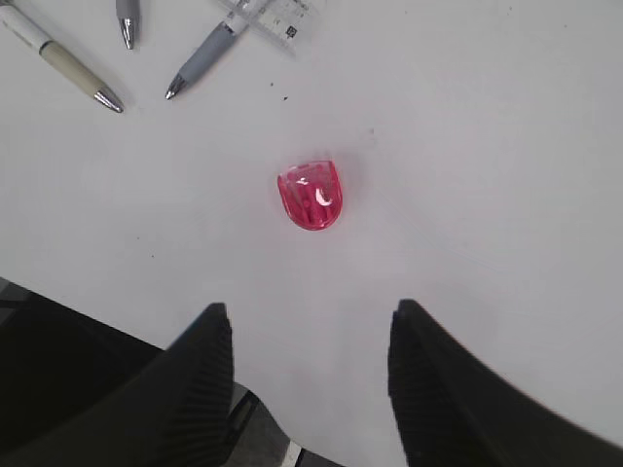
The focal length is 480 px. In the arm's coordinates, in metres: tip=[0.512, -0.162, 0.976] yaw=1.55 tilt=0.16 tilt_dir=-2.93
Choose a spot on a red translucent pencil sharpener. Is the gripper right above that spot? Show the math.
Red translucent pencil sharpener: at (310, 189)
Spot straight below the gripper: (313, 181)
Error right in the image ≈ -0.003 m
Error up in the image ≈ -0.004 m
Image right, in the arm's axes = (cos(yaw), sin(yaw)) = (cos(1.55), sin(1.55)) = (0.021, 1.000)
Image up, in the arm's axes = (-sin(yaw), cos(yaw)) = (-1.000, 0.021)
Move = error right * image right + error up * image up = -0.003 * (0.021, 1.000) + (-0.004) * (-1.000, 0.021) = (0.004, -0.003) m
New position = tip + move = (0.512, -0.162) + (0.004, -0.003) = (0.516, -0.165) m
Length of the move = sqrt(0.004^2 + (-0.003)^2) = 0.005 m
Lined up (within 0.02 m)? 0.005 < 0.02, so yes
